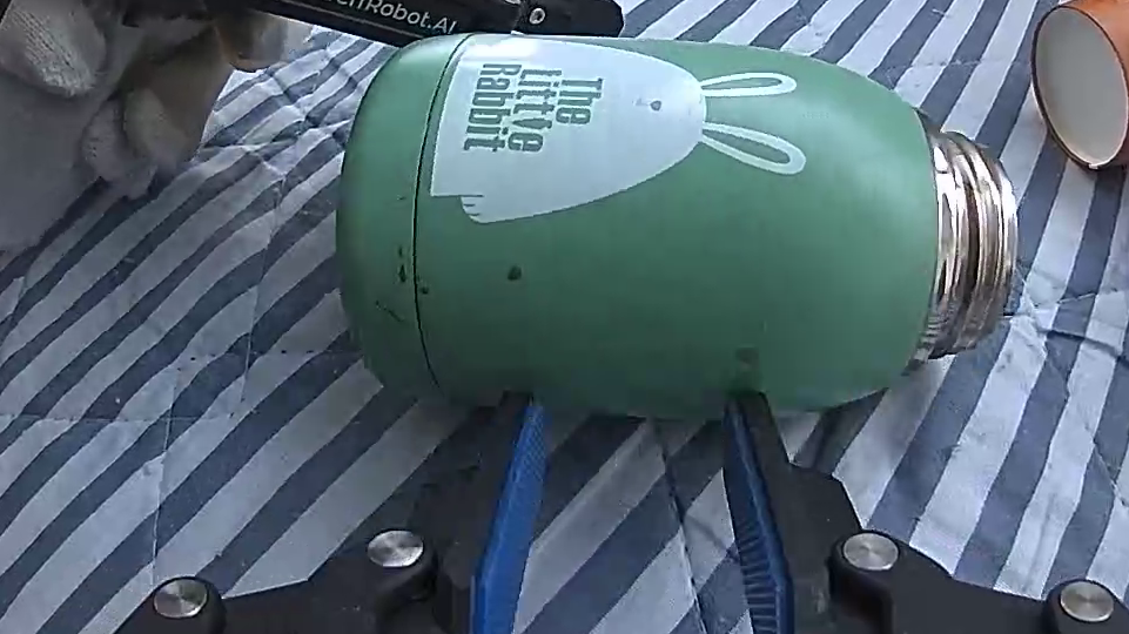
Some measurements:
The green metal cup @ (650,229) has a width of 6.7 cm.
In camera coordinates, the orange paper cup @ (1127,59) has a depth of 16.7 cm.
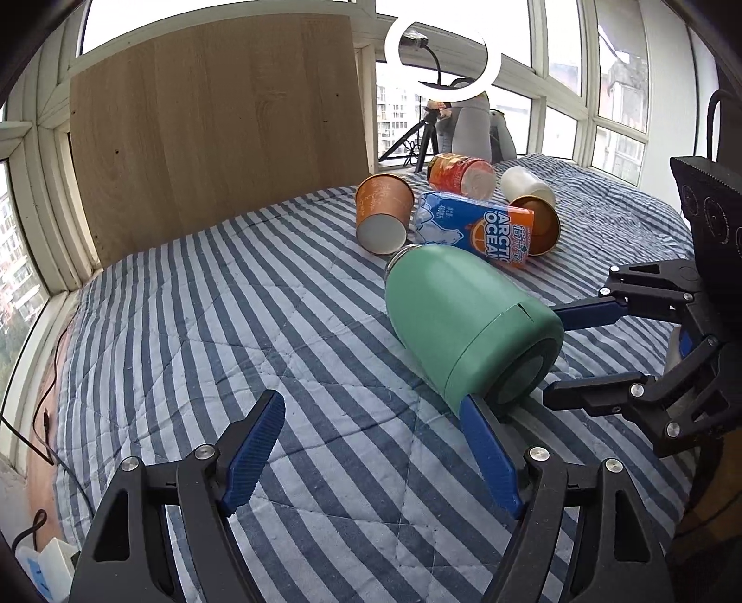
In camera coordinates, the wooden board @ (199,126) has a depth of 32.3 cm.
